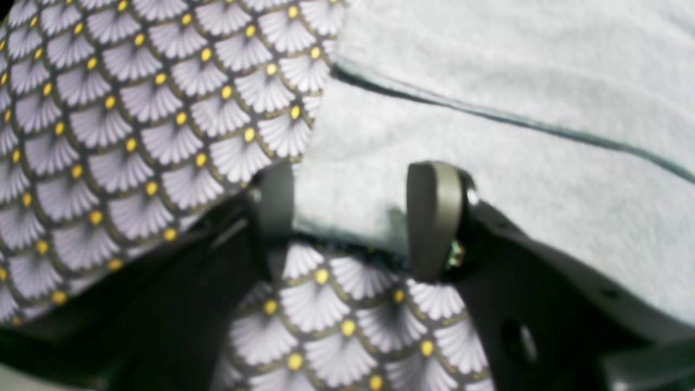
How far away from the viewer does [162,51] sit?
0.544 ft

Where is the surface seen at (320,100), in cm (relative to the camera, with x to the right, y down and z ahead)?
(-1.8, -5.4, 16.4)

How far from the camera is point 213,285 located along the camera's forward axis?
72 mm

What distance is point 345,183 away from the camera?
145 millimetres

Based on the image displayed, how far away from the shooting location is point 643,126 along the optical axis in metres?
0.165

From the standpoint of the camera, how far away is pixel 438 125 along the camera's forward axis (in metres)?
0.159

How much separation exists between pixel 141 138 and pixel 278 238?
11.3 centimetres

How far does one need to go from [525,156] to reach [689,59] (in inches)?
5.56

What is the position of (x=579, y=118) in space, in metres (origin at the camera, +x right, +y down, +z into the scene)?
(0.126, -0.044, 0.163)

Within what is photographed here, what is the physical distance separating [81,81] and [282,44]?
112mm

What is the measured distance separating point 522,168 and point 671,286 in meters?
0.092

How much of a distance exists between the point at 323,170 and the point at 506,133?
0.332 feet

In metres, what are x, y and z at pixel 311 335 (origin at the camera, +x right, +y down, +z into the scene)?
(-0.020, 0.065, 0.140)

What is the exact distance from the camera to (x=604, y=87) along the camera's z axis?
16.9cm

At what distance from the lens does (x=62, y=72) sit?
16.1cm

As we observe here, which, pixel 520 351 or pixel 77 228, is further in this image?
pixel 77 228

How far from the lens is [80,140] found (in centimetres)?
15.3

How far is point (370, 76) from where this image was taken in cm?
15.9

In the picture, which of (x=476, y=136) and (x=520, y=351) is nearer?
(x=520, y=351)

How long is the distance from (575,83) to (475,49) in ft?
0.200

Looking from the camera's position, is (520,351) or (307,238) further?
(307,238)
